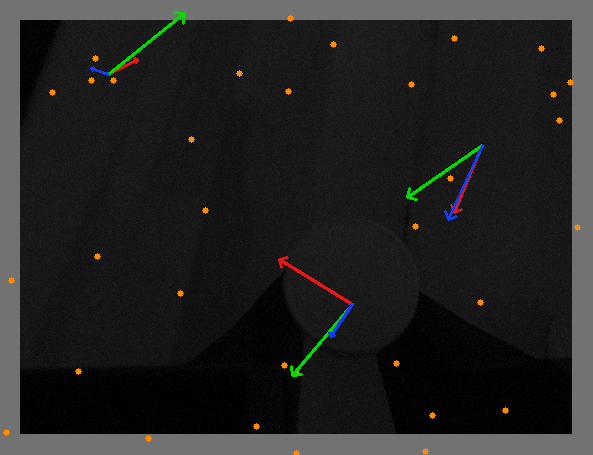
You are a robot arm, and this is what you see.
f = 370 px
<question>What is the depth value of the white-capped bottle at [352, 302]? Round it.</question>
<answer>Around 7 cm.</answer>
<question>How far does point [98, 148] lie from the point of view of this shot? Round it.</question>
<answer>Around 17 cm.</answer>
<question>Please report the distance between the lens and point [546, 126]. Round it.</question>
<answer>Around 15 cm.</answer>
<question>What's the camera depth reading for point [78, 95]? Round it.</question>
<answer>Around 18 cm.</answer>
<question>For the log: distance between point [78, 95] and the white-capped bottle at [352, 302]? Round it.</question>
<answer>Around 17 cm.</answer>
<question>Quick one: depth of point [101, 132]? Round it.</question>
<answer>Around 17 cm.</answer>
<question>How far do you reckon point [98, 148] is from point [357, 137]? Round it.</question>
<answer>Around 11 cm.</answer>
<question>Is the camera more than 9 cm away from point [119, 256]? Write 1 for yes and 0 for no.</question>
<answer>1</answer>
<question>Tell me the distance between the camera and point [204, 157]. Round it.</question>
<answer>Around 16 cm.</answer>
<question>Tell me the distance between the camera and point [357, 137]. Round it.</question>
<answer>Around 16 cm.</answer>
